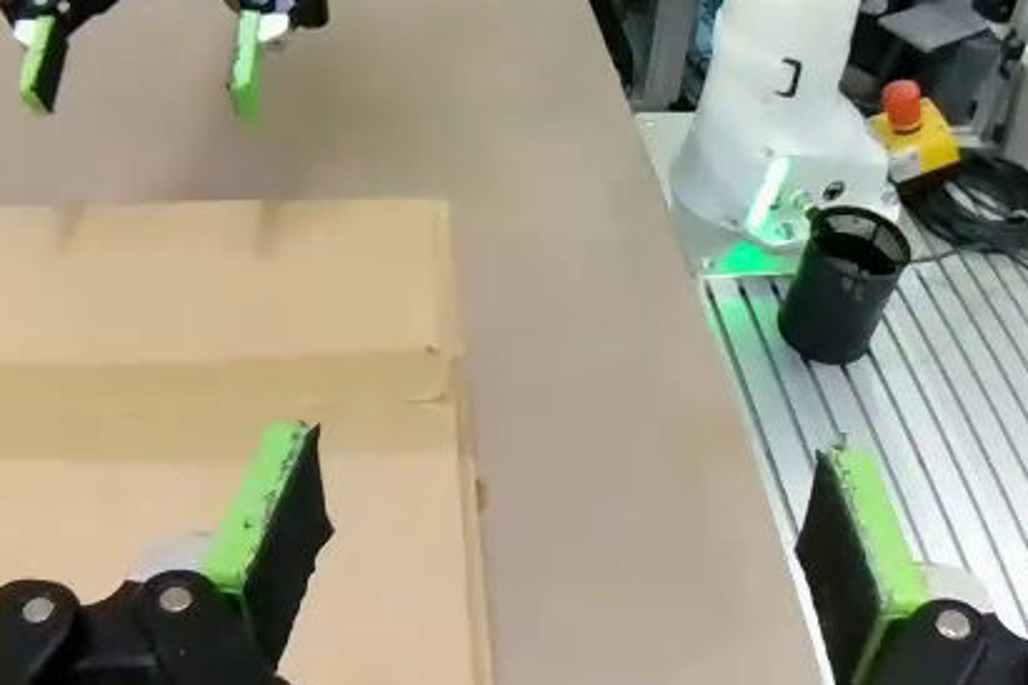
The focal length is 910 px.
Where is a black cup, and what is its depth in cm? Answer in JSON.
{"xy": [849, 281], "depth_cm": 64.3}
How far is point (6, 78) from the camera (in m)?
0.668
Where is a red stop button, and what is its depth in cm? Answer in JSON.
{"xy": [906, 103], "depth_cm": 79.8}
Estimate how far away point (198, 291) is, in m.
0.369
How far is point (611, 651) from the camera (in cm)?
36.5
